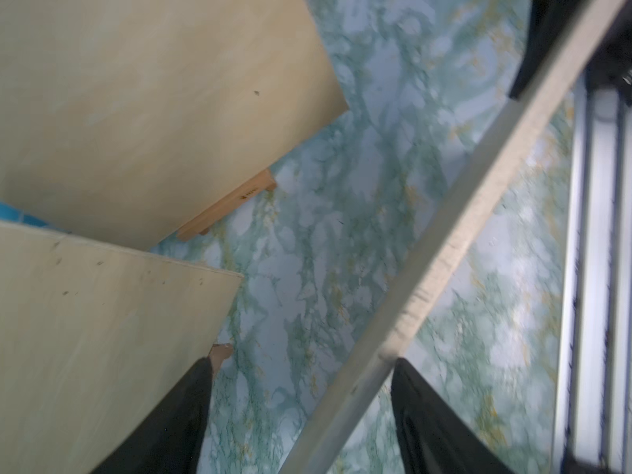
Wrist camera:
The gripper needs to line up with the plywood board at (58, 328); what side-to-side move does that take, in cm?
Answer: left: 10.2
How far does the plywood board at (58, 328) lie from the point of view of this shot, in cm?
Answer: 11.3
